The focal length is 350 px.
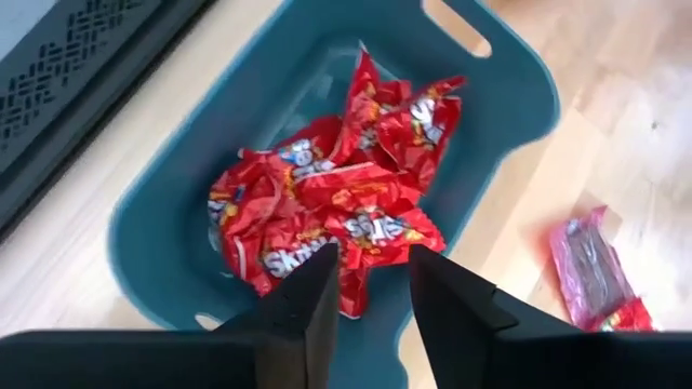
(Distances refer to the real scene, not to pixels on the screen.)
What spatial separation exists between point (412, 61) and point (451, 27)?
1.32 inches

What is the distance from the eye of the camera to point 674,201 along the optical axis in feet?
1.00

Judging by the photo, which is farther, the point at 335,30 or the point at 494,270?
the point at 494,270

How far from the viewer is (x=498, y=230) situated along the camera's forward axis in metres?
0.26

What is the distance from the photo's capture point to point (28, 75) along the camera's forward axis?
0.588 ft

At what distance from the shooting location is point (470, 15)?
0.592 ft

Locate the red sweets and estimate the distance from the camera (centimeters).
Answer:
(346, 185), 19.6 centimeters

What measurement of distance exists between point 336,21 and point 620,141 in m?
0.26

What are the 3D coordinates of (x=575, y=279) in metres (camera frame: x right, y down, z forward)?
(0.177, 0.063, 0.271)

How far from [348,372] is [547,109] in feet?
0.56

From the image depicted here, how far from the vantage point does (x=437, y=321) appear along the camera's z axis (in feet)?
0.27

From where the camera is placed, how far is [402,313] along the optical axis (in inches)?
7.36

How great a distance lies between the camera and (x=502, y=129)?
0.21 metres

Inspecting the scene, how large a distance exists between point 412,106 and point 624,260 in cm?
23.4

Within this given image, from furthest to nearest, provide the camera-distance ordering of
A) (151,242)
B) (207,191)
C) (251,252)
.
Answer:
(207,191) > (251,252) > (151,242)

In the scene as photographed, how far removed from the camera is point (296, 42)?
187 mm

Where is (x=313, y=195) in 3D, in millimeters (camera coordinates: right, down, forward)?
(-20, -2, 199)

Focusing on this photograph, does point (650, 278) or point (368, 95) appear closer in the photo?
point (368, 95)
